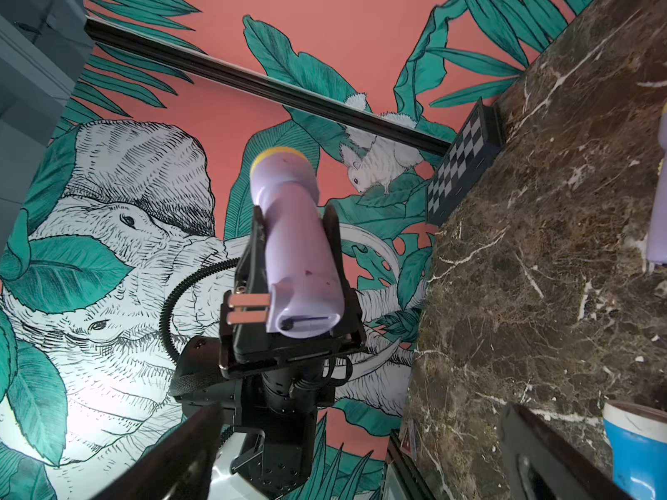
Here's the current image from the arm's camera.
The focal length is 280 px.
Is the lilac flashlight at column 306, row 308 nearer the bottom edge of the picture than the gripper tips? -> No.
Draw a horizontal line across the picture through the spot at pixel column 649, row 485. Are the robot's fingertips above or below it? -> Above.
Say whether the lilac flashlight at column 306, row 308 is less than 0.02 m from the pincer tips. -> No.
